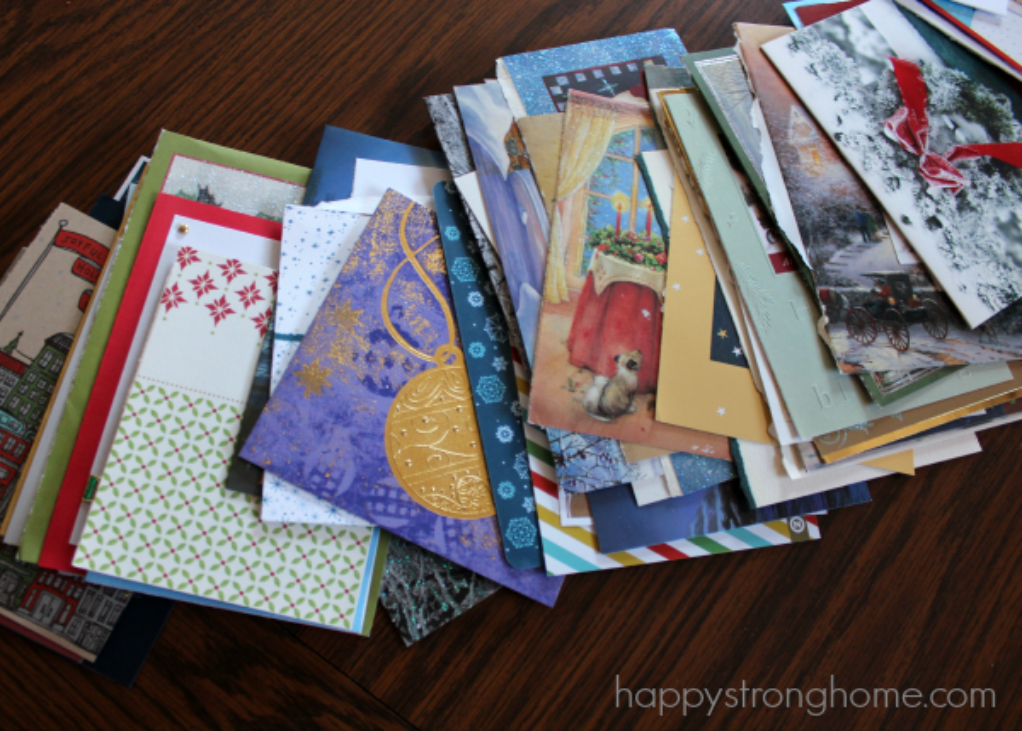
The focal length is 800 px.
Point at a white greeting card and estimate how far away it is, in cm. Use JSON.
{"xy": [195, 455], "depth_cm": 33.2}
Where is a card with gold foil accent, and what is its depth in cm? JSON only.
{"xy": [392, 402], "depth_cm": 33.9}
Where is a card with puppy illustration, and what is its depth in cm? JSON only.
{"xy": [605, 285], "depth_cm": 34.0}
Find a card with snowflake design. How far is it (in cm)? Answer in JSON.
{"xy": [491, 380], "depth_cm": 34.5}
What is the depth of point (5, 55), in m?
0.392
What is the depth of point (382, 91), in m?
0.402
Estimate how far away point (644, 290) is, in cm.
34.1
